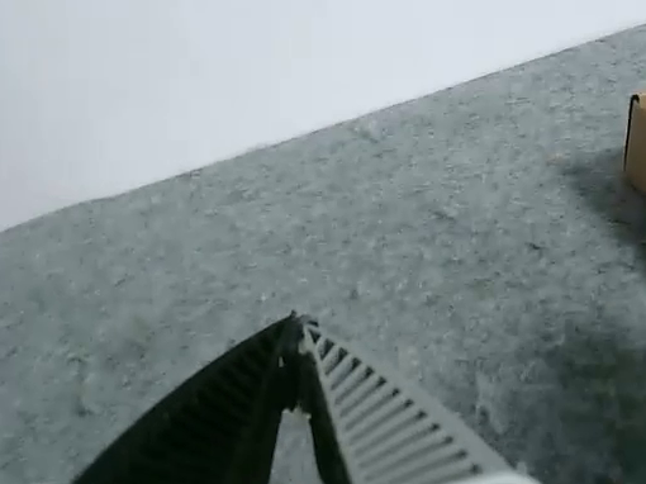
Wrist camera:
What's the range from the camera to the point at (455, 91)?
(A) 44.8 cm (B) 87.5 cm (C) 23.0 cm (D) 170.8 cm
A

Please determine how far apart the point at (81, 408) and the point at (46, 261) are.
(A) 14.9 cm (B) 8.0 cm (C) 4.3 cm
A

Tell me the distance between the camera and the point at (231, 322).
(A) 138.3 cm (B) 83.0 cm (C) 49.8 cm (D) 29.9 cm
D

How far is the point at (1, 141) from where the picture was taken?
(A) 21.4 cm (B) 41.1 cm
B

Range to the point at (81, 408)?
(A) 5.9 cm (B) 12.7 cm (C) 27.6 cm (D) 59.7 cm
C

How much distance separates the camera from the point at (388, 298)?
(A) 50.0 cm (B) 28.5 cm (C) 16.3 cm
B

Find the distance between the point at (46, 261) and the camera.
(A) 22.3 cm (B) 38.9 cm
B

